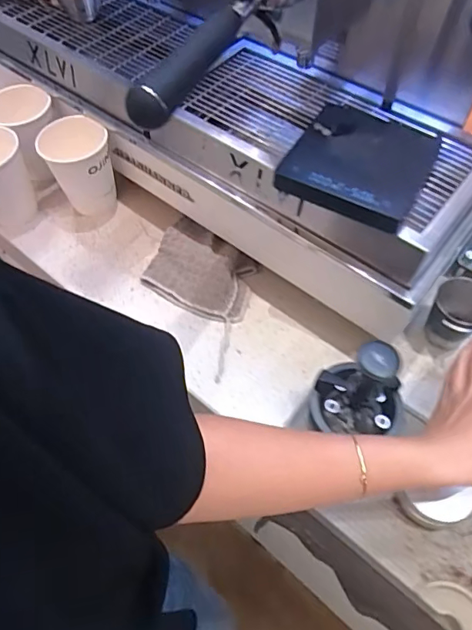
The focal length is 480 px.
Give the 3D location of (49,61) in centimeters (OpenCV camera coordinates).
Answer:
(-24.5, -33.3, 60.9)

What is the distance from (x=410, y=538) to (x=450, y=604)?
54mm

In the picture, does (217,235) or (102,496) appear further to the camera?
(217,235)

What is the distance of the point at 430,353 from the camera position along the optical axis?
0.55 metres

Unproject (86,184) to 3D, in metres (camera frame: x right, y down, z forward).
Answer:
(-0.195, -0.171, 0.618)

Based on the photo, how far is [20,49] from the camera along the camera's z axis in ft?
2.07

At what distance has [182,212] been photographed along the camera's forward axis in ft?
2.03

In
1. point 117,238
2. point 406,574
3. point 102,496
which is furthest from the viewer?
point 117,238

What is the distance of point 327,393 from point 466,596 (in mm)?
197

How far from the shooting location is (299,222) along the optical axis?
0.48 metres

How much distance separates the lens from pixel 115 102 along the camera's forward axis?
22.45 inches

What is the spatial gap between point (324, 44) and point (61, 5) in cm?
36.0

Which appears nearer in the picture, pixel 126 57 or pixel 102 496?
pixel 102 496

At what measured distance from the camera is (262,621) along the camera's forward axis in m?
1.07

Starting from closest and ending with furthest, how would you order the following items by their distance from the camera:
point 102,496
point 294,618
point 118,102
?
point 102,496 < point 118,102 < point 294,618

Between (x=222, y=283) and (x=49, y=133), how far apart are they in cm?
30.0

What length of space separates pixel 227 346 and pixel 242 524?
2.283 feet

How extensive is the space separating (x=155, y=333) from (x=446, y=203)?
0.30 metres

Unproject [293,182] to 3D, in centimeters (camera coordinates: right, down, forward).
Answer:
(5.3, -12.3, 43.6)

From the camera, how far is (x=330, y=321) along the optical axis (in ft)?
1.85

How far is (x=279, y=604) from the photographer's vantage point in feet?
3.52

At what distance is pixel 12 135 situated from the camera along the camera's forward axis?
23.22 inches

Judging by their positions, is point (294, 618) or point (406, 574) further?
point (294, 618)
